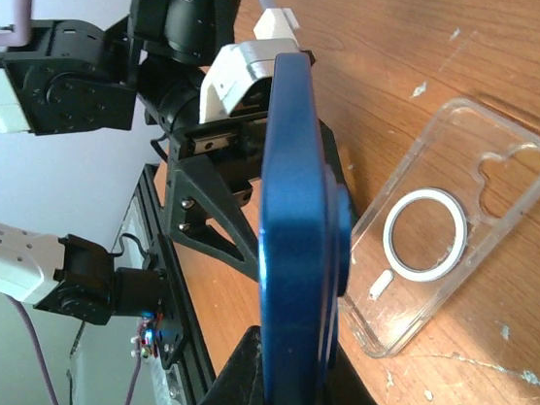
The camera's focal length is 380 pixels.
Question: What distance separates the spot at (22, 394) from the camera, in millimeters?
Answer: I'd say 923 mm.

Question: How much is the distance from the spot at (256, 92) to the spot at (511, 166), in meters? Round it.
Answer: It comes to 0.14 m.

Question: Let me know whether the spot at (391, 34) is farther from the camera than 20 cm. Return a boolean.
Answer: true

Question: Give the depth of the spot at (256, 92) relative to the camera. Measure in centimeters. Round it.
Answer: I'd estimate 22 cm.

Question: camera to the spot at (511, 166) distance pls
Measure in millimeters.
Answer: Looks like 191 mm.

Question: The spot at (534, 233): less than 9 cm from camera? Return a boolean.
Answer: false

